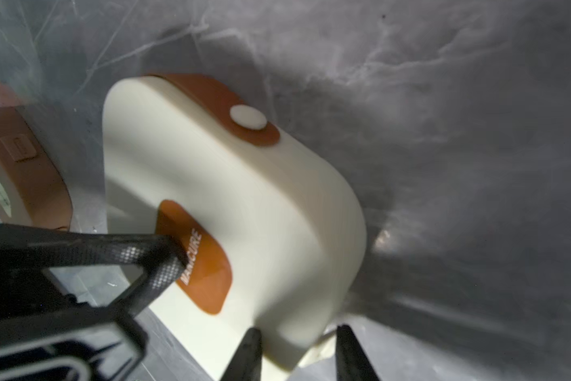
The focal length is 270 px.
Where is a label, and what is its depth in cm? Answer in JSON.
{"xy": [205, 280], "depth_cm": 10.1}
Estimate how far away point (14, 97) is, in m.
0.218
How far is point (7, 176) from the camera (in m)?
0.203
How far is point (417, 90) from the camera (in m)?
0.070
